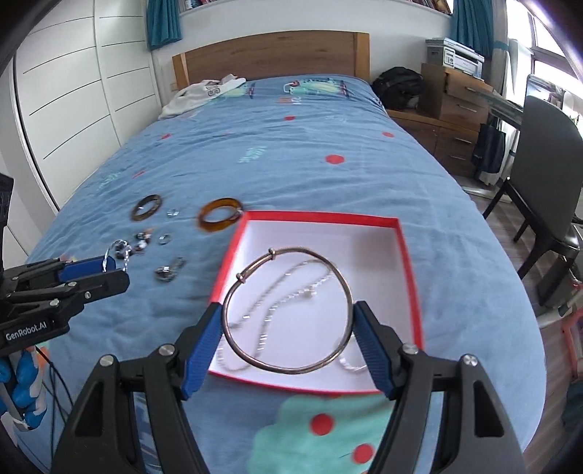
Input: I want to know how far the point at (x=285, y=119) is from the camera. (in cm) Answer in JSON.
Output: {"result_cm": 72.1}
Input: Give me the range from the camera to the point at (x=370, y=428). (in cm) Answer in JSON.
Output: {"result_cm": 13.9}
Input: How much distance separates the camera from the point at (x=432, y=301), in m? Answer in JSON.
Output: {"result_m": 0.216}
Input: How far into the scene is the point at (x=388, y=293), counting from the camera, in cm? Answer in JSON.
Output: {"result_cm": 23.5}
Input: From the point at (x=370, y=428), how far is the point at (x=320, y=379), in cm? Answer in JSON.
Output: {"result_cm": 7.2}
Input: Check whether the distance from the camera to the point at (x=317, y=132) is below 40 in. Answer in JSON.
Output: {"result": true}
